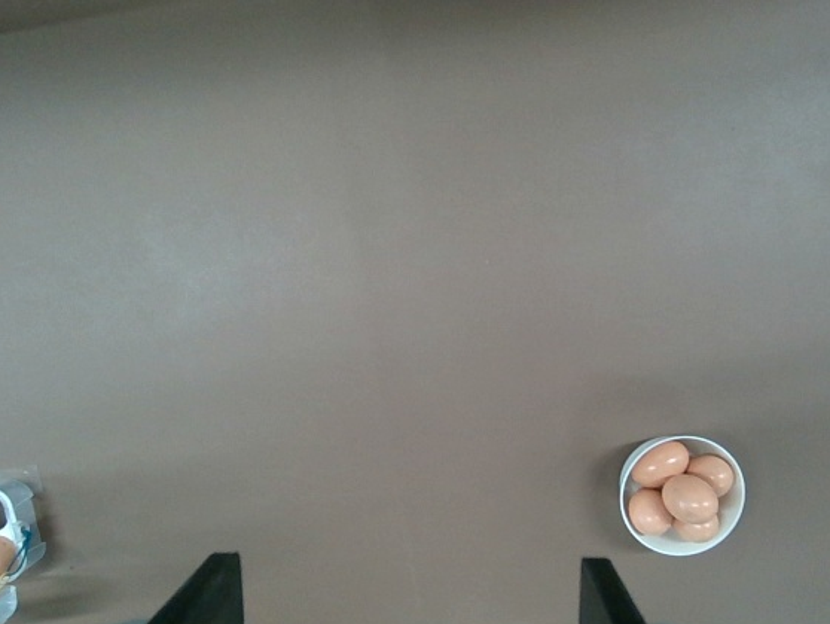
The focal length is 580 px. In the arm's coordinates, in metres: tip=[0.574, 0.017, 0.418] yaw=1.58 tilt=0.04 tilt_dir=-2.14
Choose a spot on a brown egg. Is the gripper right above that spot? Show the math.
Brown egg: at (667, 460)
Where the gripper would land: (454, 380)
Error right in the picture: about 0.202 m
Error up in the picture: about -0.073 m
Picture right, in the arm's axes = (cos(yaw), sin(yaw)) = (cos(1.58), sin(1.58)) = (-0.009, 1.000)
Picture up, in the arm's axes = (-sin(yaw), cos(yaw)) = (-1.000, -0.009)
Move = error right * picture right + error up * picture up = 0.202 * (-0.009, 1.000) + (-0.073) * (-1.000, -0.009) = (0.071, 0.203) m
Target = tip + move = (0.574, 0.017) + (0.071, 0.203) = (0.645, 0.220) m
Distance to move = sqrt(0.071^2 + 0.203^2) = 0.215 m
Lined up (within 0.02 m)? 0.215 >= 0.02, so no
